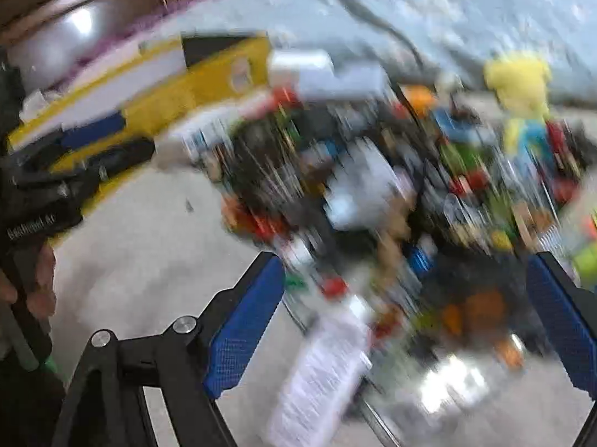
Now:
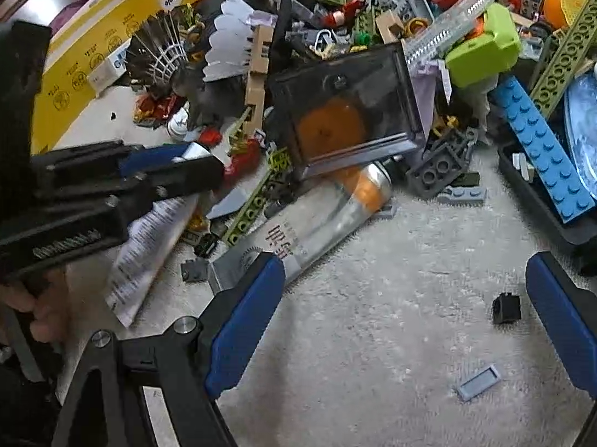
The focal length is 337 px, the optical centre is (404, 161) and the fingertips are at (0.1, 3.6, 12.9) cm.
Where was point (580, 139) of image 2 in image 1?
out of view
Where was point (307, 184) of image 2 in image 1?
[448, 343]
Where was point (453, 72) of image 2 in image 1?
[582, 275]
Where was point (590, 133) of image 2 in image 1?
out of view
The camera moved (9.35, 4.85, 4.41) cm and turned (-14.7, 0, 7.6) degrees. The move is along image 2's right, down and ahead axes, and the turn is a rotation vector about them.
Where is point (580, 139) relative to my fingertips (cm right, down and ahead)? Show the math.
Match in image 1: out of view, so can't triangulate
Depth by eye ≈ 14.1 cm
Right of the camera ≈ 8.2 cm
Down from the camera ≈ -1.0 cm
From the fingertips = (right, down, depth) - fingertips = (8.2, -1.0, 14.1) - (0.1, 3.6, 12.9) = (8.1, -4.6, 1.2) cm
Would closing now pinch that exact spot? no
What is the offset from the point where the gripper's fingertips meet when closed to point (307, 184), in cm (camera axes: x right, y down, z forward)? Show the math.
Match in image 1: (448, 343)
Lens distortion: too large to triangulate
Depth by eye ≈ 16.2 cm
Right of the camera = (x - centre x) × depth / focal length = (307 - 404) × 16.2 / 337 = -4.7 cm
Down from the camera = (y - centre y) × depth / focal length = (184 - 161) × 16.2 / 337 = 1.1 cm
From the fingertips = (right, down, depth) - fingertips = (-4.7, 1.1, 16.2) - (0.1, 3.6, 12.9) = (-4.8, -2.5, 3.3) cm
Would closing now pinch that exact spot? no
